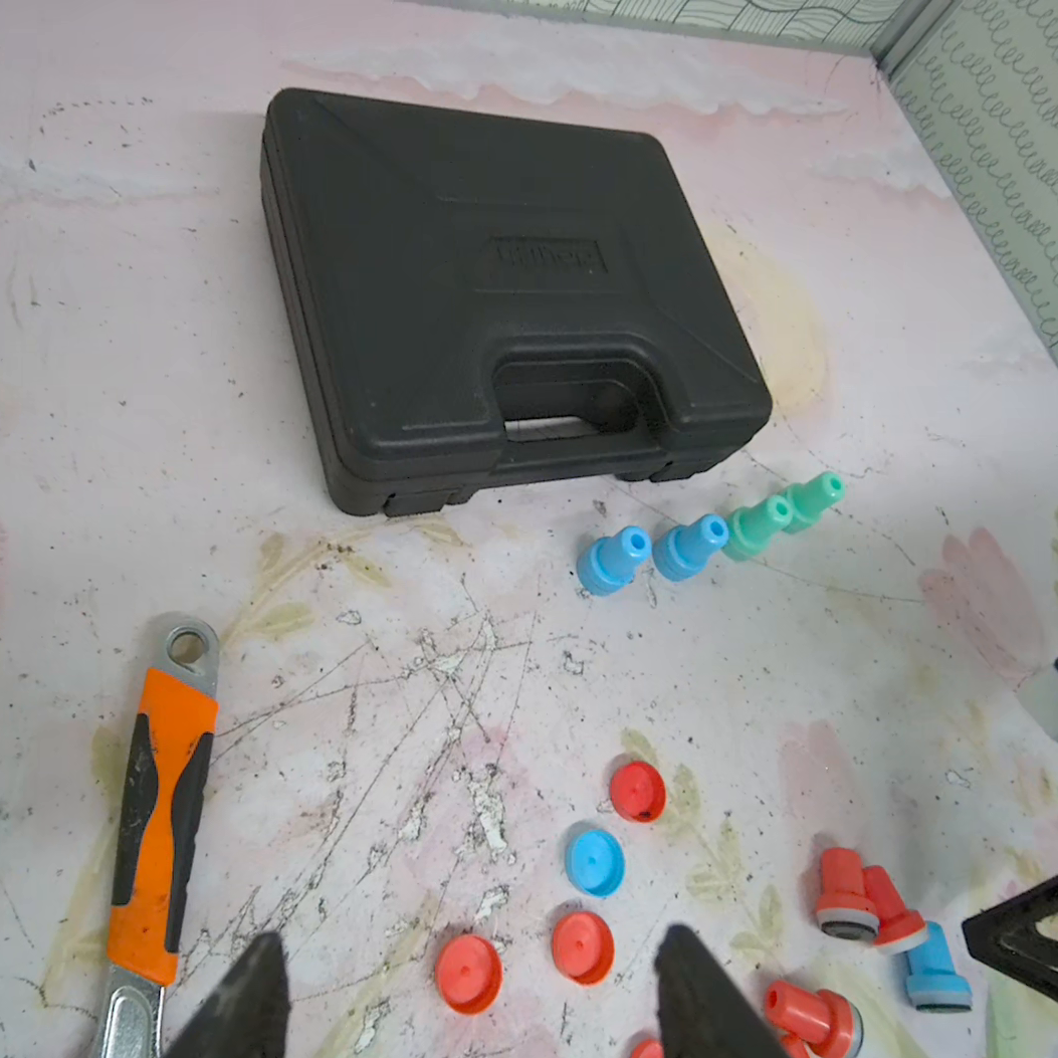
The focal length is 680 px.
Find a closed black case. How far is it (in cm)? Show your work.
Position in the image: (503, 292)
Endpoints: (492, 114), (541, 483)
Size in pixels = sqrt((541 - 492)^2 + (483 - 114)^2) = 372 px
True size: about 18.6 cm
Distance from the camera = focal length * true size / size in pixels = 680 * 18.6 / 372 = 34.0 cm
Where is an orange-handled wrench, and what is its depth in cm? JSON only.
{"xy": [159, 825], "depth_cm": 24.1}
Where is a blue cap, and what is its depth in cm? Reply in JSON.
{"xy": [596, 860], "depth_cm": 30.4}
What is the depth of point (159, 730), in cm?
25.1
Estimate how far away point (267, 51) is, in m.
0.41
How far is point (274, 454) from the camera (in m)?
0.32
